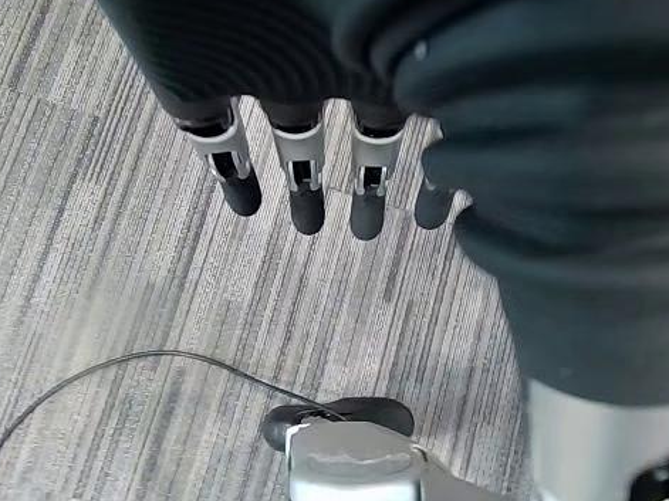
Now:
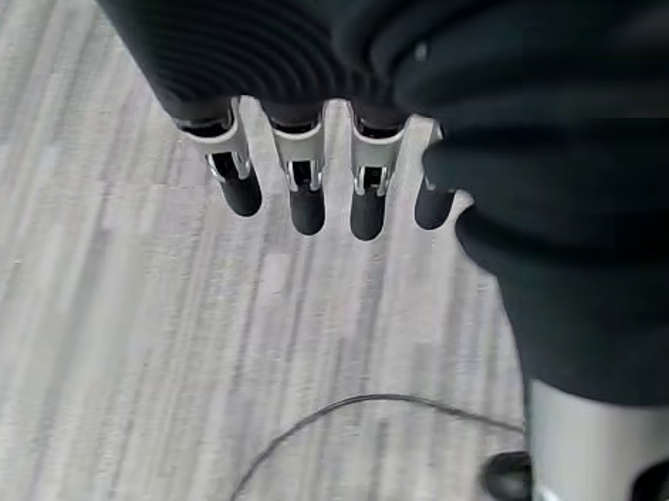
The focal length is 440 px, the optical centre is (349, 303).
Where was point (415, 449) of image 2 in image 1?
[207, 397]
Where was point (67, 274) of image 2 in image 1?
out of view
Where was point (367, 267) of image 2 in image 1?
[186, 217]
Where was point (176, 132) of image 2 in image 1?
out of view
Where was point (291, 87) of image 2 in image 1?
on the gripper
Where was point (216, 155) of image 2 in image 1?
on the gripper
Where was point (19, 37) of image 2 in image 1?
out of view
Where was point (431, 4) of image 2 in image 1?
on the gripper
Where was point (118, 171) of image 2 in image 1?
out of view
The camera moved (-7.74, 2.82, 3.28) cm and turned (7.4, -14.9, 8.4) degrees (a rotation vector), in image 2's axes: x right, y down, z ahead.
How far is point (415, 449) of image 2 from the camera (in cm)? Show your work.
In image 1: (207, 397)
Lens distortion: small
With the camera's turn undone = (207, 397) rotated by (-7.4, 14.9, -8.4) degrees = (342, 465)
Parallax in x = 342 - 415 = -73 px
Pixels from centre = 342 - 349 = -7 px
Depth = (focal length * move right - pixels from centre * move ahead) / parallax = (440 * (-7.74) - (-7) * 3.28) / (-73) = (-3405.6 - (-22.96)) / (-73) = -3382.64 / (-73) = 46.3 cm
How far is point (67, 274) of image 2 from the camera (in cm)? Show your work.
In image 1: out of view, so can't triangulate
Depth by eye ~ 59.3 cm
